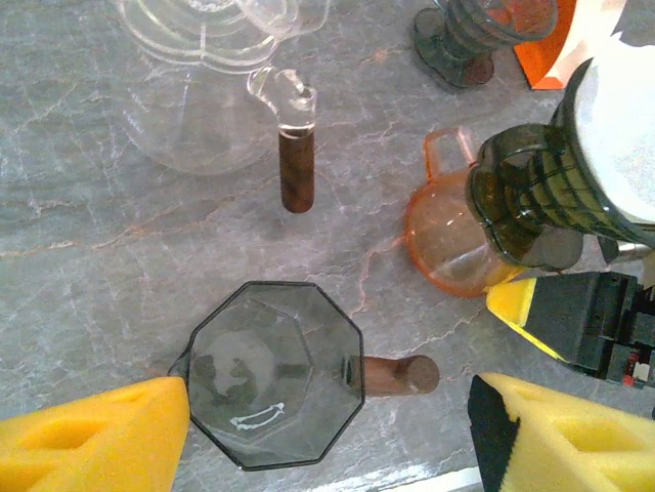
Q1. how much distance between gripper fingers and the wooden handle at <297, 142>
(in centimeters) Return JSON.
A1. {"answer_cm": 16.1}

